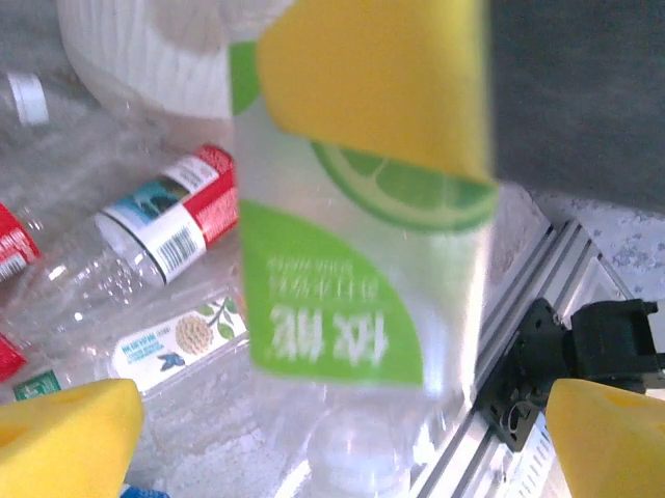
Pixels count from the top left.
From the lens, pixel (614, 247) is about 655 mm away.
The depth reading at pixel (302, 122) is 63 mm.
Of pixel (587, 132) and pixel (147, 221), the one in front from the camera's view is pixel (587, 132).
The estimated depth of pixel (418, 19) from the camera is 46 mm.
